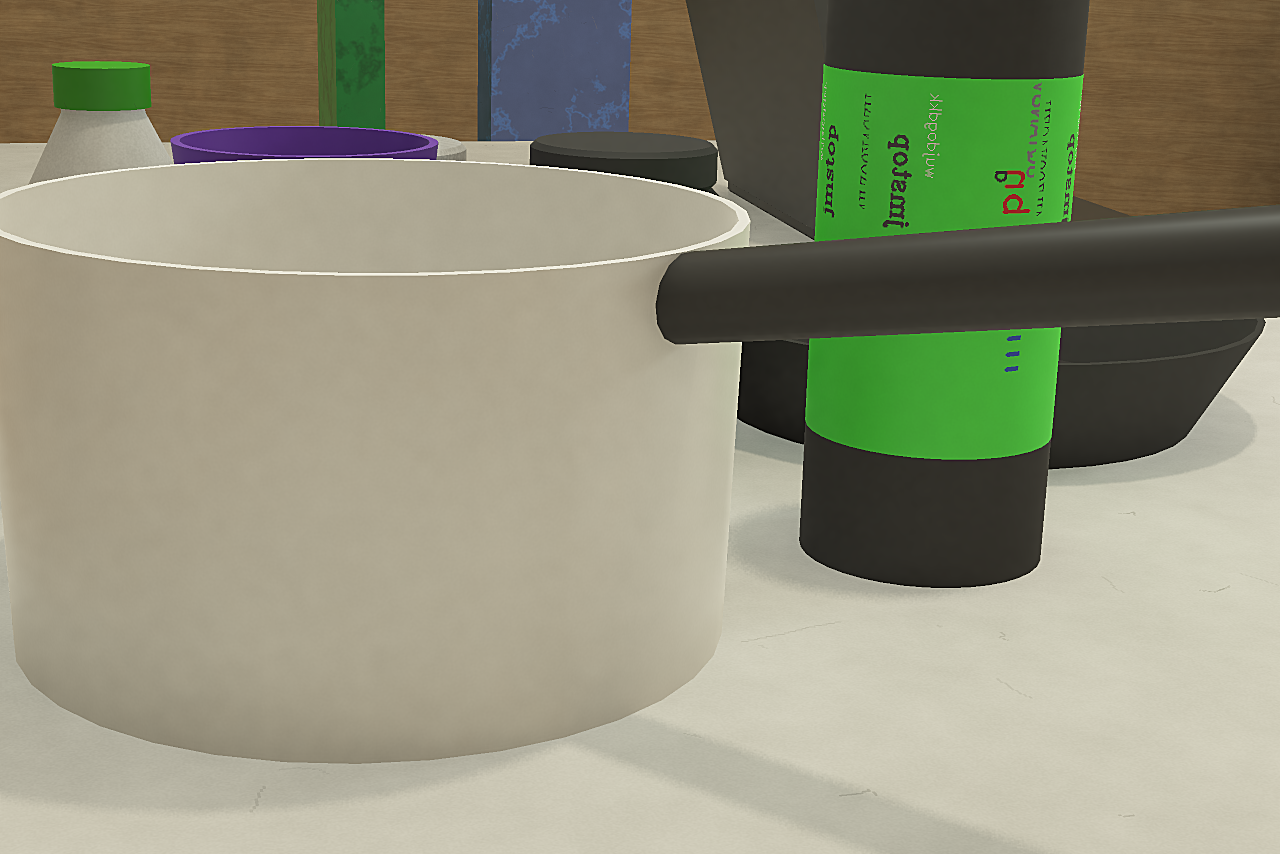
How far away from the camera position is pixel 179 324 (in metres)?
0.406

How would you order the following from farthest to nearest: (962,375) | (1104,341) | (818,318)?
(1104,341) > (962,375) > (818,318)

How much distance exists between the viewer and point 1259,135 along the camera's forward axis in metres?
3.547

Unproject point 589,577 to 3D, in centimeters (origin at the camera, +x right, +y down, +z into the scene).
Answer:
(-1.2, 3.6, 44.2)

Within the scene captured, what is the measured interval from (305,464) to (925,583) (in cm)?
22.0

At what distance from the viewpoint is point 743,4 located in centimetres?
117.4

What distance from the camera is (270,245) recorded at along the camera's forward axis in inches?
23.00

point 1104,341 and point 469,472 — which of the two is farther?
point 1104,341

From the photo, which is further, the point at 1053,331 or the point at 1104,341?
the point at 1104,341

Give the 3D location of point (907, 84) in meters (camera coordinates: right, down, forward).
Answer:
(0.075, -0.096, 0.524)

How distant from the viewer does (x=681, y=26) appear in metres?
3.590

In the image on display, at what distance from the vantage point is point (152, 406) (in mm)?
415

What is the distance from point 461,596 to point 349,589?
25 mm

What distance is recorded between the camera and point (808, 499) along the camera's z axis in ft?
1.907

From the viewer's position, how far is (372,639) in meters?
0.424

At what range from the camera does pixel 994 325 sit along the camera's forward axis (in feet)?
1.290

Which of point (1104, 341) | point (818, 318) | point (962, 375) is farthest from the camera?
point (1104, 341)

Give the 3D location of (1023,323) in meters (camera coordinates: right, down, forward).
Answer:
(0.080, -0.022, 0.389)

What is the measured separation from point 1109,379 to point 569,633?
291 millimetres

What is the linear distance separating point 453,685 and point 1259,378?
522mm

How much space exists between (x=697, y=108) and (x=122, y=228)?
10.300 feet

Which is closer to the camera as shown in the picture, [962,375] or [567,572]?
[567,572]

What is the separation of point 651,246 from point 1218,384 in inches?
10.38
